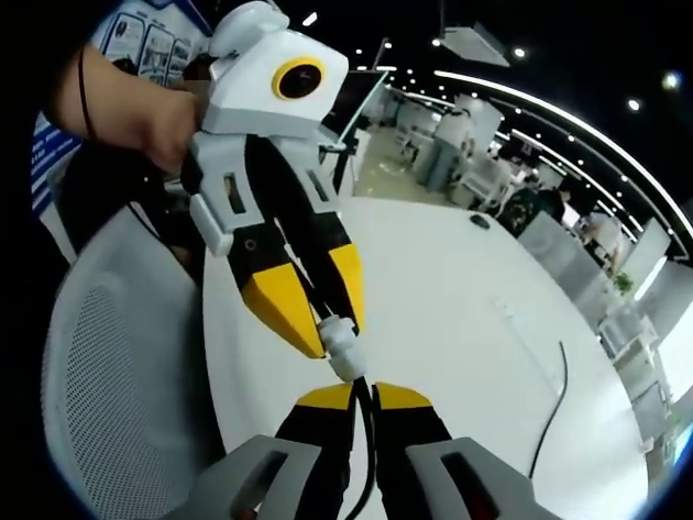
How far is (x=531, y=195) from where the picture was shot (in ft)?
6.105

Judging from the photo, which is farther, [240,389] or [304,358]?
[304,358]

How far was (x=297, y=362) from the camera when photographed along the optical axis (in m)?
0.266

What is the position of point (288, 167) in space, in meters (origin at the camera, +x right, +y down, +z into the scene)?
(-0.033, -0.052, 0.121)

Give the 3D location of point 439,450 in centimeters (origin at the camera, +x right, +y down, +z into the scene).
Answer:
(2.5, 5.1, 4.3)

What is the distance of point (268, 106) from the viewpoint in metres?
0.094

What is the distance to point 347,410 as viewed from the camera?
72 millimetres

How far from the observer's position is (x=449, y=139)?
111.62 inches

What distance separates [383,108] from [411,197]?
3.325 metres

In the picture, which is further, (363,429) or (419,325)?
(419,325)

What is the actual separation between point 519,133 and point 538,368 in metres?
5.931

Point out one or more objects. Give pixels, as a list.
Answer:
- thin black cable (369, 449)
- cable gland (340, 344)

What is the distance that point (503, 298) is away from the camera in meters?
0.495

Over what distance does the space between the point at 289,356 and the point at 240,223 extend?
0.736 feet

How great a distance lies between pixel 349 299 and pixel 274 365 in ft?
0.647

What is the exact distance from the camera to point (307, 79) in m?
0.091

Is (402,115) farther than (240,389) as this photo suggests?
Yes

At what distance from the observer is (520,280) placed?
60.2 cm
